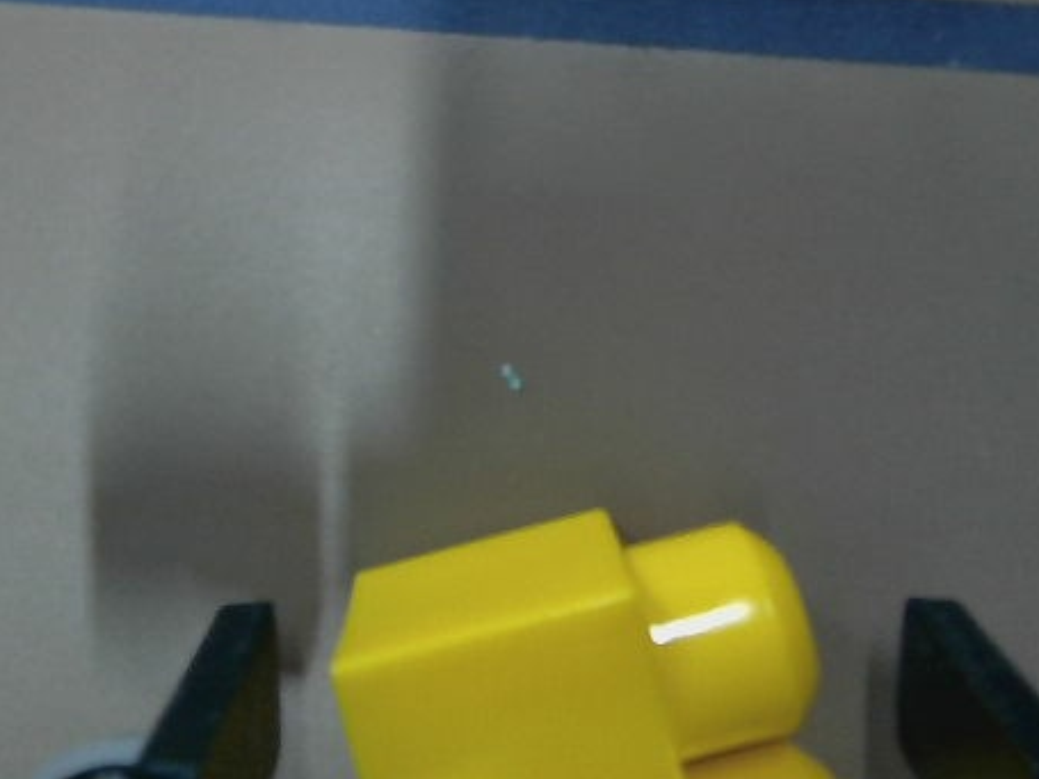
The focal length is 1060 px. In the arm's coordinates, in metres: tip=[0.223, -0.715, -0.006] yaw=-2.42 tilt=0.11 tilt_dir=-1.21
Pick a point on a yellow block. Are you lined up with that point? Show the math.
Yellow block: pixel (578, 643)
Spot straight below the gripper: (595, 617)
Offset right in the picture ≈ -0.006 m
Offset up in the picture ≈ 0.010 m, after correcting for the viewing angle (in raw pixels, the point is below the landing spot)
Picture right, in the arm's axes = (cos(yaw), sin(yaw)) = (cos(-2.42), sin(-2.42)) = (-0.751, -0.661)
Picture up, in the arm's axes = (-sin(yaw), cos(yaw)) = (0.661, -0.751)
Move = offset right × picture right + offset up × picture up = -0.006 × (-0.751, -0.661) + 0.010 × (0.661, -0.751) = (0.011, -0.004) m
New position = tip + move = (0.223, -0.715) + (0.011, -0.004) = (0.234, -0.719) m
Length of the move = √(0.011² + (-0.004)²) = 0.012 m
Lined up (within 0.02 m)? 0.012 < 0.02, so yes
